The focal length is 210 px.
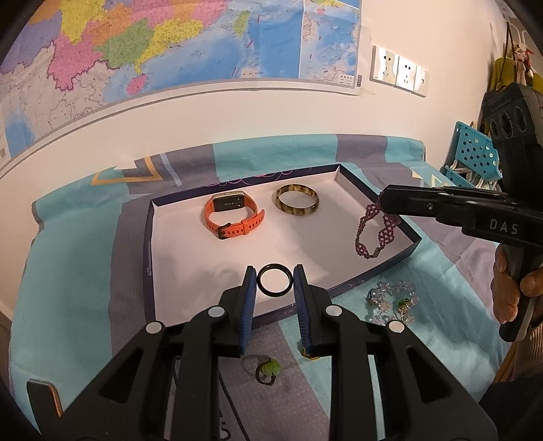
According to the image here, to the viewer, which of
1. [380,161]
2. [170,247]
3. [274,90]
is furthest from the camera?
[380,161]

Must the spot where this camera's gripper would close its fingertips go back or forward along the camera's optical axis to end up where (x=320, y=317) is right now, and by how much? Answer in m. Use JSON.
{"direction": "back", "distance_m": 0.054}

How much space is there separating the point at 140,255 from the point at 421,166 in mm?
623

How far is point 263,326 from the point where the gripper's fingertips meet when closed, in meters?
0.07

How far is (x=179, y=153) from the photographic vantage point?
0.32m

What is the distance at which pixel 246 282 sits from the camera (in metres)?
0.10

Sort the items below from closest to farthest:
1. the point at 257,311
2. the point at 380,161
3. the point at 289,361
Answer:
1. the point at 289,361
2. the point at 257,311
3. the point at 380,161

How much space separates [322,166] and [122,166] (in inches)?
13.43

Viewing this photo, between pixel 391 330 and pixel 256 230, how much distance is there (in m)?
0.20

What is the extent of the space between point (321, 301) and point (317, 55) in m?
0.40

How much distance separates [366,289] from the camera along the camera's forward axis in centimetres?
19.4

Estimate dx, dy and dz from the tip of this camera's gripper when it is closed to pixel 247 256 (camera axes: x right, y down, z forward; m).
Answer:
(-0.027, 0.006, 0.089)

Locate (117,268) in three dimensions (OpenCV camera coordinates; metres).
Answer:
(-0.183, 0.059, 0.189)

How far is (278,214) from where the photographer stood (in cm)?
27.2

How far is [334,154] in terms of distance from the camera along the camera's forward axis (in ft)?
1.38

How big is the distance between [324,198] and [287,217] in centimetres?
7.5

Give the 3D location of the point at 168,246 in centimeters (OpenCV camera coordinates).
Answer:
(-12.2, 3.3, 22.1)

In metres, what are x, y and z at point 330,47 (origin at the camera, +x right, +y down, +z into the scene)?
(0.107, -0.323, 0.283)

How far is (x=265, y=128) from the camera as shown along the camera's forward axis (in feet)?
1.18

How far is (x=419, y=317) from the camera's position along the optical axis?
0.538ft

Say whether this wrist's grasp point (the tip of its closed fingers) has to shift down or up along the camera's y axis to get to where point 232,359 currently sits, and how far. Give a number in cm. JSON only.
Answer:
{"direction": "down", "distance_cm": 8.0}

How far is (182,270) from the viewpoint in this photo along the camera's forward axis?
0.655 ft

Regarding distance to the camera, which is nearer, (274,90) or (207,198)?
(207,198)

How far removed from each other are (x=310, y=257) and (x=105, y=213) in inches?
12.84

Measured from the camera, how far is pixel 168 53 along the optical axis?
212 mm

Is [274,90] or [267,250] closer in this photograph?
[267,250]

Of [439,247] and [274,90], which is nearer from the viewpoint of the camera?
[439,247]
